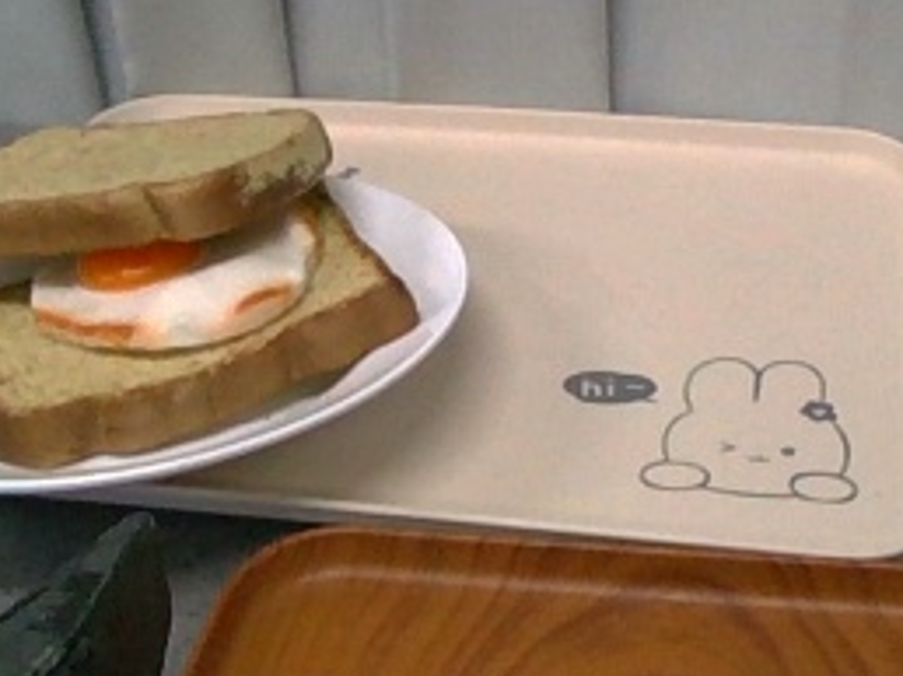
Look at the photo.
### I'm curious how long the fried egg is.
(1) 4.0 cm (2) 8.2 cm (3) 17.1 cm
(2) 8.2 cm

